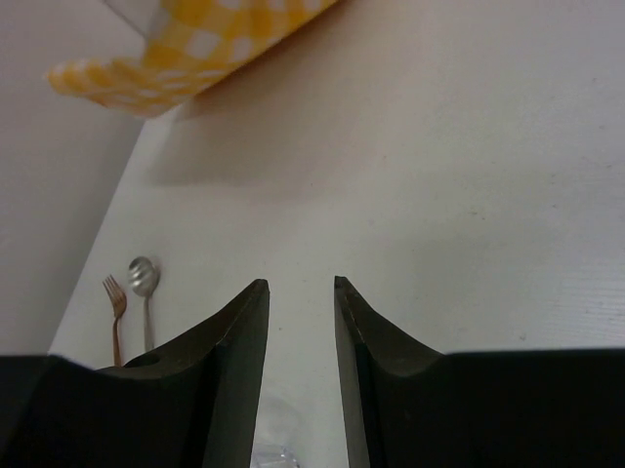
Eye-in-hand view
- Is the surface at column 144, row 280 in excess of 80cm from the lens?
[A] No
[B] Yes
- [A]
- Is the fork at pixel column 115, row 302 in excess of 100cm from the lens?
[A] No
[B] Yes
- [A]
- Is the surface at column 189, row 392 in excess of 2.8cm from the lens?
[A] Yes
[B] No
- [A]
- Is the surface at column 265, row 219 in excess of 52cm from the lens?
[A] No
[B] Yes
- [A]
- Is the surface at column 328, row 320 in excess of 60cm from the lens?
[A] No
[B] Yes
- [A]
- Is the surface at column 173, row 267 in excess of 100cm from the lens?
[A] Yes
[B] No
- [B]
